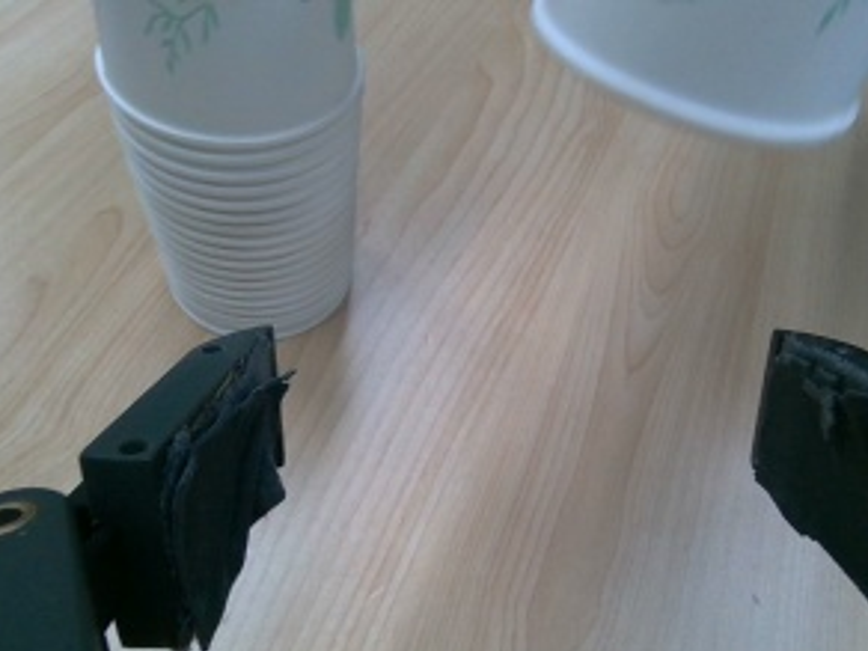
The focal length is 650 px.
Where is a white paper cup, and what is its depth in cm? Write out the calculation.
Position in the image: (230, 66)
Opposite edges: (105, 68), (355, 68)
Apparent size = 355 - 105 = 250 px
Physical size ≈ 6.4 cm
Distance from the camera = focal length × physical size / apparent size = 650 × 6.4 / 250 = 16.6 cm
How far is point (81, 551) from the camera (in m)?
0.063
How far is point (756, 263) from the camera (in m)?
0.310
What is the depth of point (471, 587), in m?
0.210
